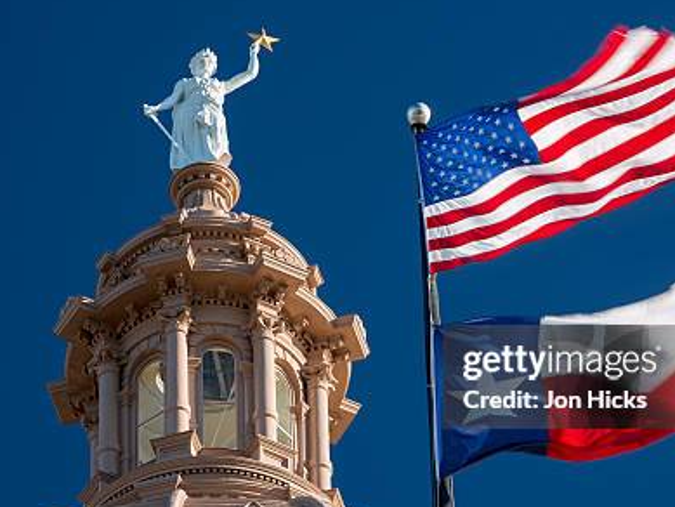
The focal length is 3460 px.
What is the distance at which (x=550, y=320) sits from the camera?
128ft

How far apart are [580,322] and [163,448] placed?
4046 centimetres

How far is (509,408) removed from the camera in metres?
38.2

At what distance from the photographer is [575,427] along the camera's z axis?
38.2 metres

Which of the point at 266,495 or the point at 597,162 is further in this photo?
the point at 266,495

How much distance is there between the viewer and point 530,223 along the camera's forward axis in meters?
41.7

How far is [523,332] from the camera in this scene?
128 feet

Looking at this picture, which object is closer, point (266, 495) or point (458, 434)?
point (458, 434)

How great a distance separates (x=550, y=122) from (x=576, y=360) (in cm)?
469

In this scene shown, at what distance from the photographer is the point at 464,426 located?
125 feet

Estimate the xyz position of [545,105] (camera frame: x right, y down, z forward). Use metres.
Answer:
(2.58, -1.84, 43.00)

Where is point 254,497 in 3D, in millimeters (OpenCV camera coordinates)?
(-1853, 5423, 77060)

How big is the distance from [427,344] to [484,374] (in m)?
0.91

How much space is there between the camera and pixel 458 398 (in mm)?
38307

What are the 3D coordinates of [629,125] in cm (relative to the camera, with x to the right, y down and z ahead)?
(360, -158, 4277)

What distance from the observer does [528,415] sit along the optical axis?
38210 mm

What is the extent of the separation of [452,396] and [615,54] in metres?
7.12

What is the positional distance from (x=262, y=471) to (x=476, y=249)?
37.6m

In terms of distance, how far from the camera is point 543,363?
38.7m

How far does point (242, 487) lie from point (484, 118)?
35833 mm
